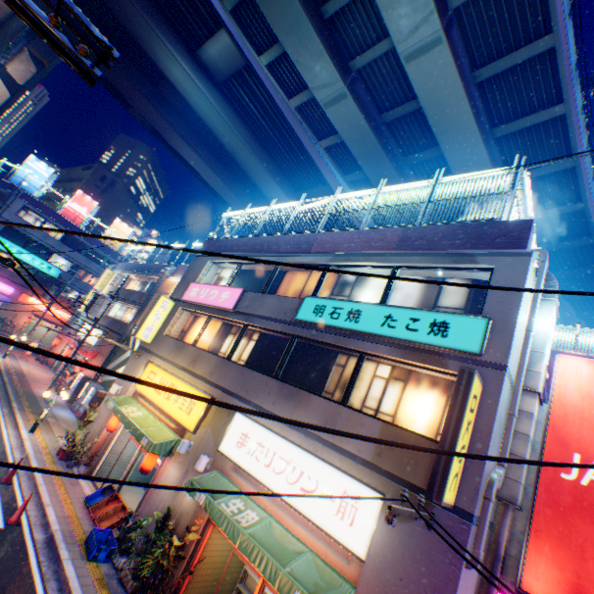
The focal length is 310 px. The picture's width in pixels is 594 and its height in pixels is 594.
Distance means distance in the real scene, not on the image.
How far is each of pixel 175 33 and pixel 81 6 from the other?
27.4 feet

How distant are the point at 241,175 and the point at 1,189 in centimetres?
2950

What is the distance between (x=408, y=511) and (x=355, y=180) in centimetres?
2533

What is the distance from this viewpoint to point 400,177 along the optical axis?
72.4ft

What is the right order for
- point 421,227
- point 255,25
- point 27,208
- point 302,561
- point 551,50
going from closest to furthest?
point 302,561, point 421,227, point 551,50, point 255,25, point 27,208

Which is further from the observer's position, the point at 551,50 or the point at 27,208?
the point at 27,208

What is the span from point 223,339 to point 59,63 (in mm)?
31168

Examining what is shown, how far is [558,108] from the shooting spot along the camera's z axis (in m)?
15.8

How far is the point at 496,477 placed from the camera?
20.0 ft

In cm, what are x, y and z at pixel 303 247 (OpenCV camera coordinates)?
(26, -204, 1301)

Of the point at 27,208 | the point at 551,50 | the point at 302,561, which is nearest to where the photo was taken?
the point at 302,561

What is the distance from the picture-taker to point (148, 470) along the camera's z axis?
37.1 ft

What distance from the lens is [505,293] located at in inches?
296

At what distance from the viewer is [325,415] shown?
27.7 feet

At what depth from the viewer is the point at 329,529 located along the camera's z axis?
23.0 feet

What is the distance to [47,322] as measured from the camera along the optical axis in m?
43.8

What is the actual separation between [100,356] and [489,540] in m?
27.5

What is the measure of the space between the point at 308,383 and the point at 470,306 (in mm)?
5282

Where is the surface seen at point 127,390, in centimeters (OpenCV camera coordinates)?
(-811, 450, 1493)

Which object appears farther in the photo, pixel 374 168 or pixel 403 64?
pixel 374 168

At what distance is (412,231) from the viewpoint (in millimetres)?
10131

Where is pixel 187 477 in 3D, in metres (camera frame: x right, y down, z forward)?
(-3.65, 6.04, 10.36)
